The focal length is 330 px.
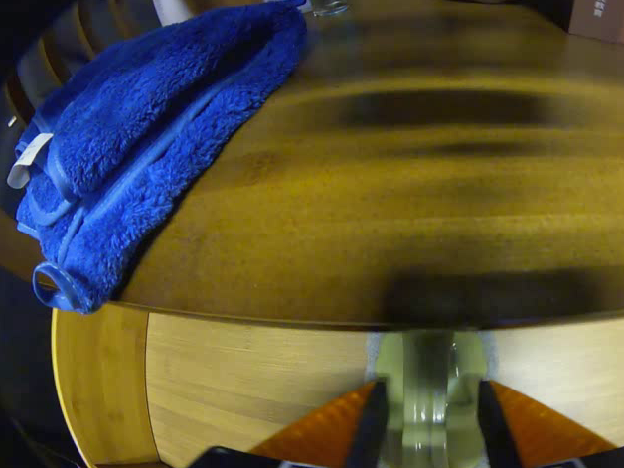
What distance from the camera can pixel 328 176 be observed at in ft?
0.344

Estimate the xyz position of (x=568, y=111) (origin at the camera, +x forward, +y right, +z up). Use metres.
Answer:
(0.084, 0.088, 0.056)

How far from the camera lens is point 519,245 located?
0.227 feet

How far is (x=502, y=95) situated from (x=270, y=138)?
93 mm

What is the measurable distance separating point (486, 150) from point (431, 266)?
48mm

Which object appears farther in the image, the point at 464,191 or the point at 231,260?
the point at 231,260

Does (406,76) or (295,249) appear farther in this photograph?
(406,76)

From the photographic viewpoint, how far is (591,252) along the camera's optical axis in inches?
2.34

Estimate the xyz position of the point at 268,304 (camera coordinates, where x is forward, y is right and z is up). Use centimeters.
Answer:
(9.0, -1.3, -2.2)

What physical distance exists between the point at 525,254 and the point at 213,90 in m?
0.145

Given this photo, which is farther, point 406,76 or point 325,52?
point 325,52

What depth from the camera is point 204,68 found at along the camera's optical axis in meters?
0.122

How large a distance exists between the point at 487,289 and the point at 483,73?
0.108m

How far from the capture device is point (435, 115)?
103mm

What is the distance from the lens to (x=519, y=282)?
0.065m

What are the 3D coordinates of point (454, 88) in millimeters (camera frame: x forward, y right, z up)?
(108, 50, 68)

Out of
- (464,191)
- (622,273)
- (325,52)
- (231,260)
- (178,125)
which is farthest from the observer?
(325,52)

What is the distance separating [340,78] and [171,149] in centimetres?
8.3

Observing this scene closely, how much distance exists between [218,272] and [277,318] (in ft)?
0.096

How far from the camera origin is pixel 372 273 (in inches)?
3.23

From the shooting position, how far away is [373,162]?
0.101 m

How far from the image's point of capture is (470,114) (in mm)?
98

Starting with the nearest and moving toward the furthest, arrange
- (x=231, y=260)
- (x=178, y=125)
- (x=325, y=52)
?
(x=231, y=260), (x=178, y=125), (x=325, y=52)
